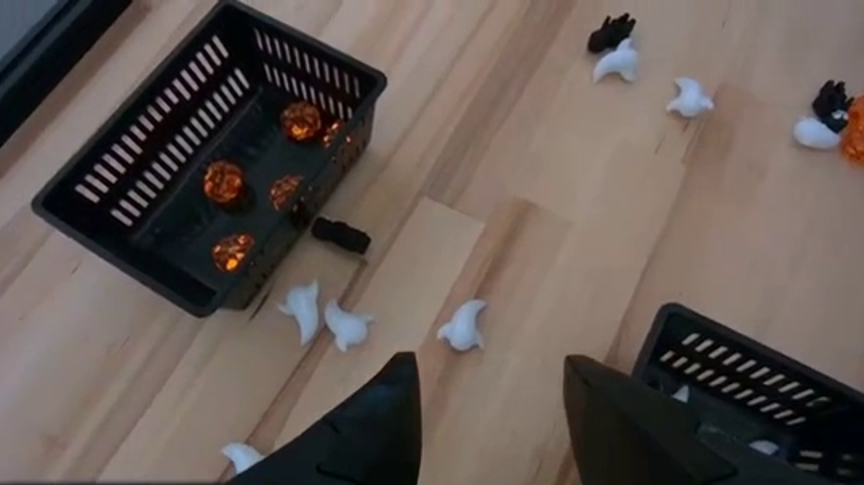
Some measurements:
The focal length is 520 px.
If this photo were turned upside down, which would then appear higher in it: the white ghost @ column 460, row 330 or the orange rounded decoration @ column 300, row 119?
the white ghost
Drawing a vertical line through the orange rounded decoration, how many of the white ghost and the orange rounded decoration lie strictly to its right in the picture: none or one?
one
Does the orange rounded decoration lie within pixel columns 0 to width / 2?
yes
